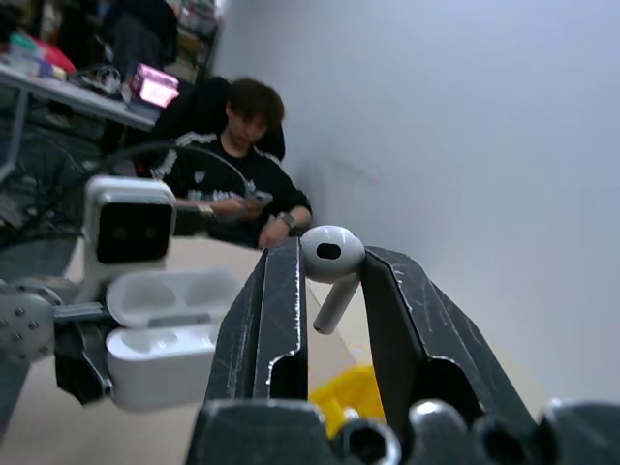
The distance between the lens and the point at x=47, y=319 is 9.1in.
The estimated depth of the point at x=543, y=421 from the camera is 1.9in.
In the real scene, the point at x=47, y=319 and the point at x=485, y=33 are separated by 42.5in, point to point.
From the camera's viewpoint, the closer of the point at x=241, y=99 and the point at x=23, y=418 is the point at x=23, y=418.
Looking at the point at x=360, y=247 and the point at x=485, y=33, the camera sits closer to the point at x=360, y=247.
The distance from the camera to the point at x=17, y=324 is 9.0in.
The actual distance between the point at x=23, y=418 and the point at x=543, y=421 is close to 14.7in.
